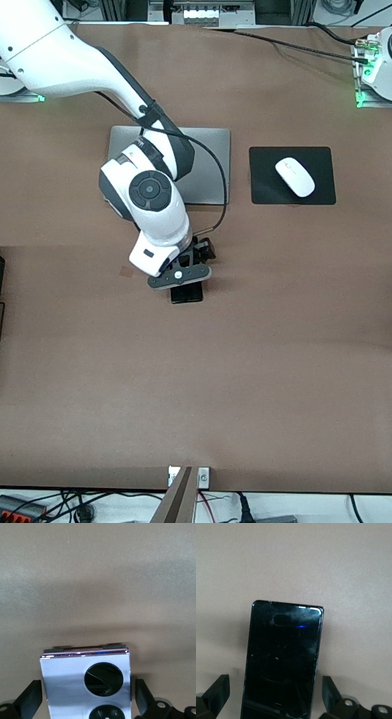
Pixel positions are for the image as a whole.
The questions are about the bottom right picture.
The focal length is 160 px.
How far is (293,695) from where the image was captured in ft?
0.45

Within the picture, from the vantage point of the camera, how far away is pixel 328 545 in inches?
6.33

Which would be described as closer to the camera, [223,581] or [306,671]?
[306,671]

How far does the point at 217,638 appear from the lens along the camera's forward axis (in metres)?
0.17

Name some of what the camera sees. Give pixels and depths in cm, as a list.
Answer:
- long slim black phone (282, 658): 13.9 cm

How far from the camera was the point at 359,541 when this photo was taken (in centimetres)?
15.9

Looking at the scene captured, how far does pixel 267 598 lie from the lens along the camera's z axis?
16.7 centimetres

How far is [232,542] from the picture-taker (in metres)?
0.17

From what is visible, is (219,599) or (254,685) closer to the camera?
(254,685)

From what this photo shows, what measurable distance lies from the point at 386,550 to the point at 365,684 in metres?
0.14

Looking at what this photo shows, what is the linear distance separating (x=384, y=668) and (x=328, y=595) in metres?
0.09

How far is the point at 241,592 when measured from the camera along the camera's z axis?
16.8cm

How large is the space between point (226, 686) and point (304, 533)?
6.58 inches

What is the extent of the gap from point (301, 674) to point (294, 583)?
0.09 m

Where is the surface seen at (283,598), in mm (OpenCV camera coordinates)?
(-11, -24, 166)

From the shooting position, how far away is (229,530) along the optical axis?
0.17m

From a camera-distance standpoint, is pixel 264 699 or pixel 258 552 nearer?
pixel 264 699

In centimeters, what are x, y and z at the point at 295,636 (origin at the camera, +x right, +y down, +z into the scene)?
(0.1, 1.3, 13.7)
